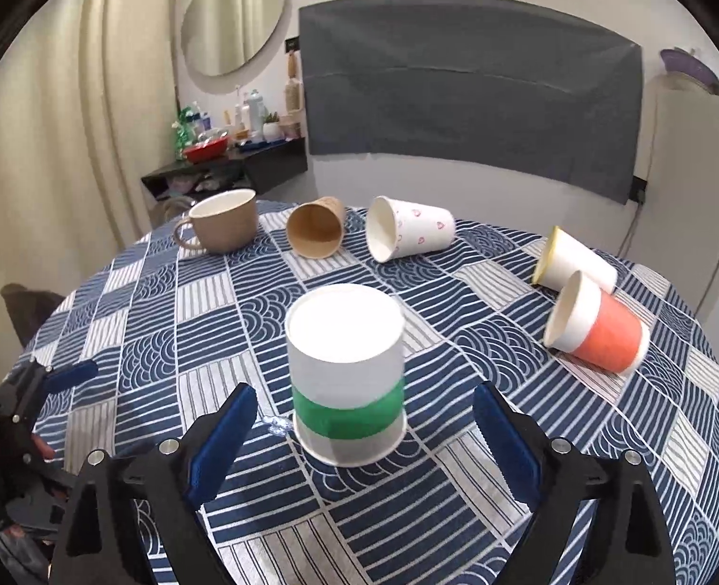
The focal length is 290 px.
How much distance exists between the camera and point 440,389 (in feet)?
0.658

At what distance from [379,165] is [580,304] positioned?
883 millimetres

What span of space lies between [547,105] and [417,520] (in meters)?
0.993

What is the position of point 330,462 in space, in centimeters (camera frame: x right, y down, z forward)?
(-1.8, 10.3, 15.6)

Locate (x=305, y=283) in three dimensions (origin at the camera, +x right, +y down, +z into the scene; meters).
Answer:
(-0.059, -0.009, 0.314)

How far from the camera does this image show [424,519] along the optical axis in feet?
0.413

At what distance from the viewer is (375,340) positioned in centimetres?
12.0

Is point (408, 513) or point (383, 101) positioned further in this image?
point (383, 101)

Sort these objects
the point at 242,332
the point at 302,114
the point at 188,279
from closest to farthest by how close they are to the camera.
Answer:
the point at 242,332 → the point at 188,279 → the point at 302,114

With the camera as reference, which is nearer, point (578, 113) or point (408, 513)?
point (408, 513)

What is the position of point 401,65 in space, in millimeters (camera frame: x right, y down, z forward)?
(126, -706, 703)

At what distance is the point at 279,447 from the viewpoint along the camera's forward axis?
0.167 metres

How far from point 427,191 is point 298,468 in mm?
928

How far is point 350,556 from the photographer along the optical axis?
0.110m

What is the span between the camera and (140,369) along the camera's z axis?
0.215 meters

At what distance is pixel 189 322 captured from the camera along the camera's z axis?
0.268 m

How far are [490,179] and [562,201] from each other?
259 mm

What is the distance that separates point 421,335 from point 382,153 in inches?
32.64

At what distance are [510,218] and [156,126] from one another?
146.0cm

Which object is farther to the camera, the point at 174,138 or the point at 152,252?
the point at 174,138

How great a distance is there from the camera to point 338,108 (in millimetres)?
860

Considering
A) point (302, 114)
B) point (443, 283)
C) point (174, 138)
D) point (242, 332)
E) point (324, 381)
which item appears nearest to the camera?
point (324, 381)

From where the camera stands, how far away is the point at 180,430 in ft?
0.562
